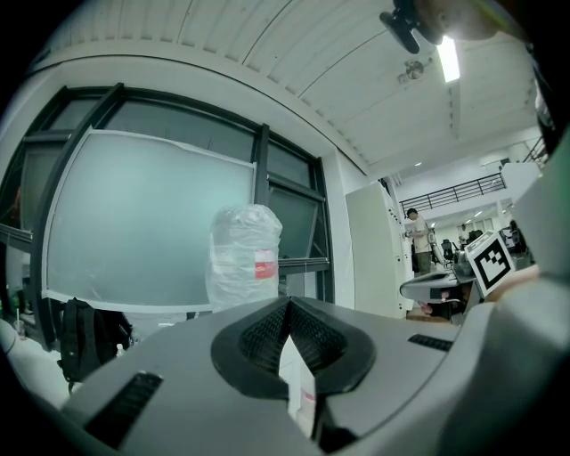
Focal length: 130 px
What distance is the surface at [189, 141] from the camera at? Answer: 0.916 metres
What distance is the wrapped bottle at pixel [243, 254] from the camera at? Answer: 0.404 metres
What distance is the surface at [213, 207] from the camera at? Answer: 0.931 metres
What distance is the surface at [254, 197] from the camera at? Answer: 1.123 metres
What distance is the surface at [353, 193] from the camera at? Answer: 1.418 metres
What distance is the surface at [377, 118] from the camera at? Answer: 1.360 metres
